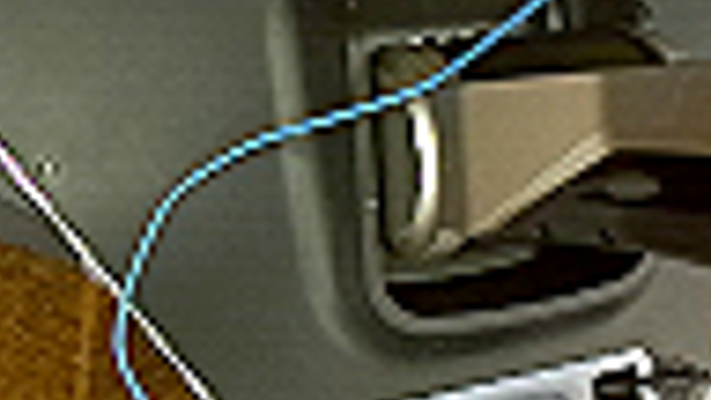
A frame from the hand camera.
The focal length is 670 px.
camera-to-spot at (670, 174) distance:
29.0 centimeters
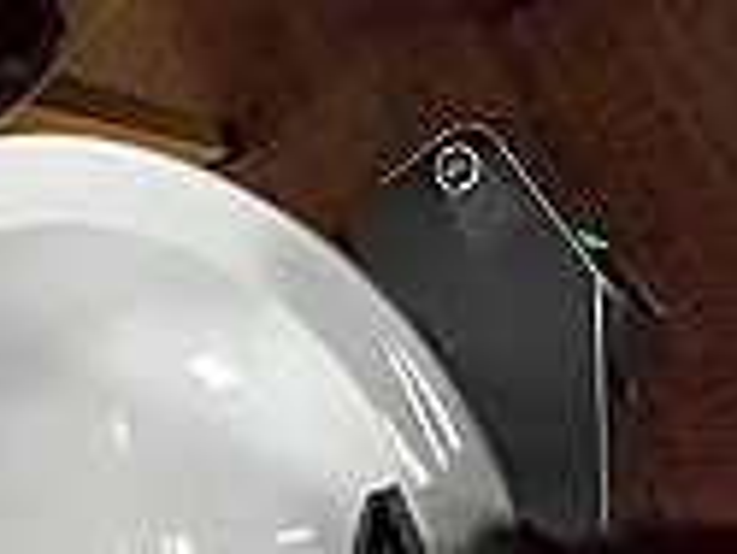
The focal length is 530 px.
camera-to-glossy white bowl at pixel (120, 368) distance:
16.1 centimeters
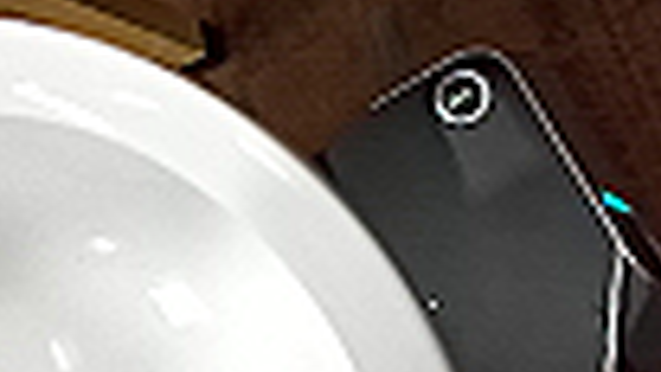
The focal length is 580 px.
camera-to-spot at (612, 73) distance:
78.8 centimeters
